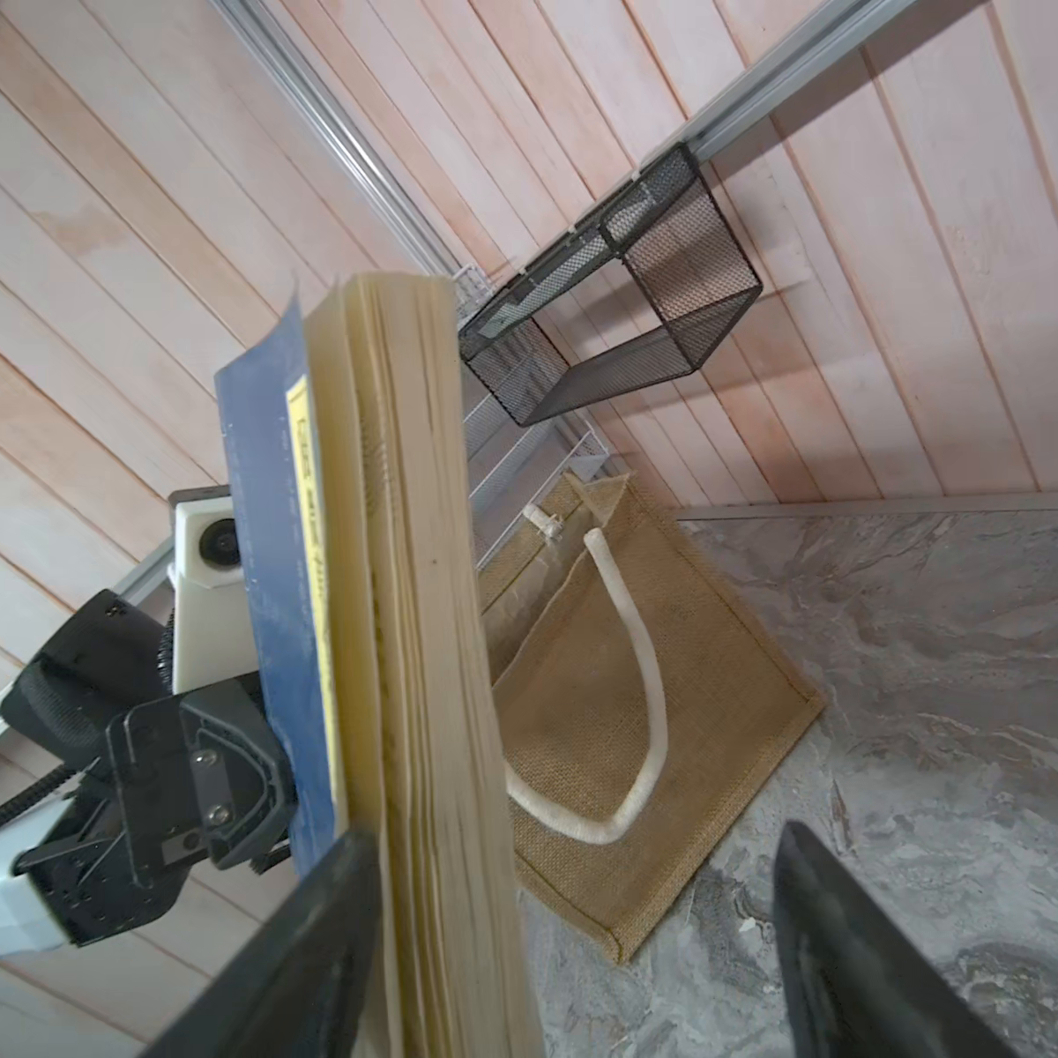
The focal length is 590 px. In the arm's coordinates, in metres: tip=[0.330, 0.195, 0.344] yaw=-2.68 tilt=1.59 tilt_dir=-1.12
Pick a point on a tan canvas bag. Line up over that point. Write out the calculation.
Tan canvas bag: pixel (681, 697)
Where the gripper would land: below the picture
Gap right in the picture ≈ -0.079 m
Gap up in the picture ≈ 0.291 m
Picture right, in the arm's axes = (cos(yaw), sin(yaw)) = (cos(-2.68), sin(-2.68)) = (-0.895, -0.445)
Picture up, in the arm's axes = (-sin(yaw), cos(yaw)) = (0.445, -0.895)
Move = gap right × picture right + gap up × picture up = -0.079 × (-0.895, -0.445) + 0.291 × (0.445, -0.895) = (0.200, -0.225) m
New position = tip + move = (0.330, 0.195) + (0.200, -0.225) = (0.530, -0.030) m
Length of the move = √(0.200² + (-0.225)²) = 0.301 m
Lined up to begin with (within 0.02 m)? 0.301 ≥ 0.02, so no
